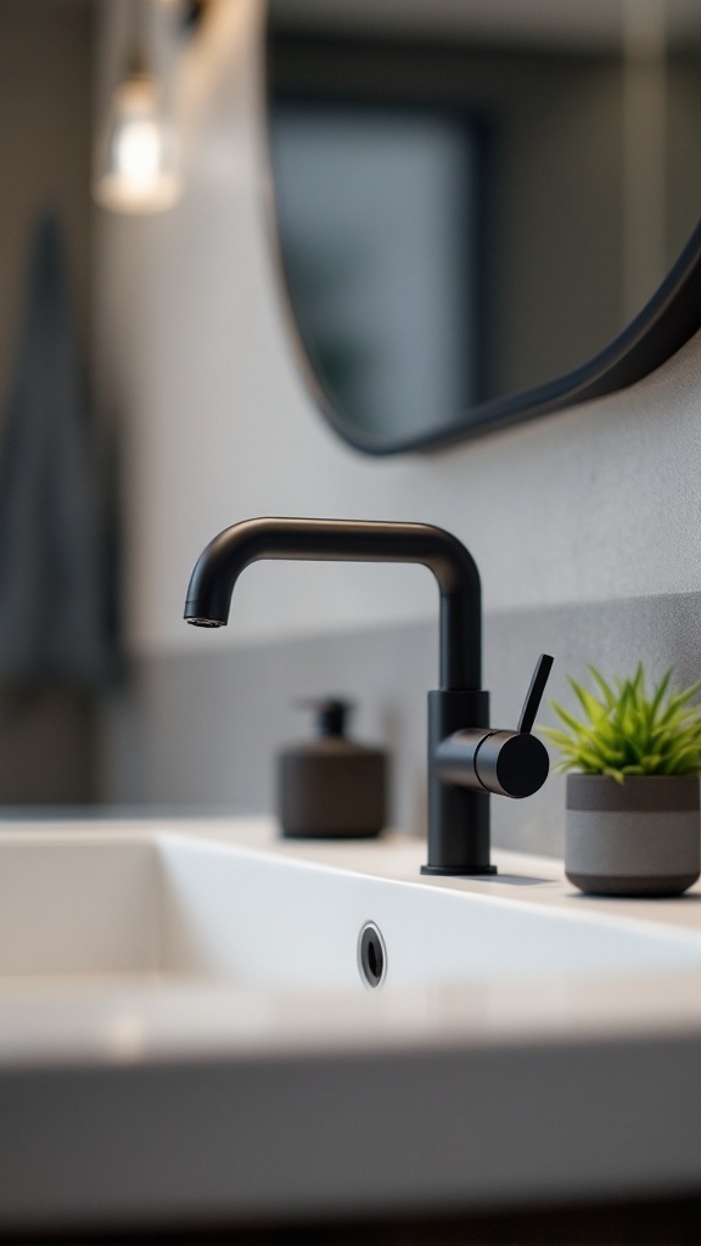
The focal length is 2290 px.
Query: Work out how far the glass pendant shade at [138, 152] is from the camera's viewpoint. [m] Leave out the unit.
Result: 2.69
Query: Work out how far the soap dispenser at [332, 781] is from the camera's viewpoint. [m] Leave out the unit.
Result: 1.81
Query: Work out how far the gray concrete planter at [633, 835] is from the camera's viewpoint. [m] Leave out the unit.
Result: 1.28
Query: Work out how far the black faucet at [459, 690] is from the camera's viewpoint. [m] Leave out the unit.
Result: 1.49
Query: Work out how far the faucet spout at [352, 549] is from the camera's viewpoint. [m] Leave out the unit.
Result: 1.43
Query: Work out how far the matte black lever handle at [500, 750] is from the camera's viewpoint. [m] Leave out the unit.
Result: 1.38
